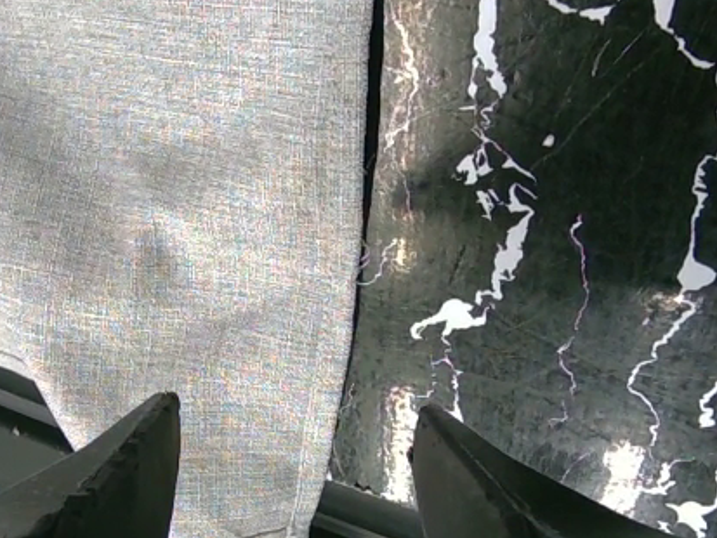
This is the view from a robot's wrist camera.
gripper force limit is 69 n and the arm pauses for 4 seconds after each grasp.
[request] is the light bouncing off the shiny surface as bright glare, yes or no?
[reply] yes
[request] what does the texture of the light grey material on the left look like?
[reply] a fine woven crosshatch
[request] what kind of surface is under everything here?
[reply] it's a dark, shiny surface that looks like marble.
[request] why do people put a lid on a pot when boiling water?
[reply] it traps the heat so the water boils faster.
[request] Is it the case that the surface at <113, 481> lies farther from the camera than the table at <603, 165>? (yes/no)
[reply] No
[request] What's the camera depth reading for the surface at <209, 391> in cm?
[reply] Its depth is about 21.5 centimetres.
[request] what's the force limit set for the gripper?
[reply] the gripper force limit is 69 n.
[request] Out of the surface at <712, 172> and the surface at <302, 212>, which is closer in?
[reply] Looks like the surface at <712, 172>.
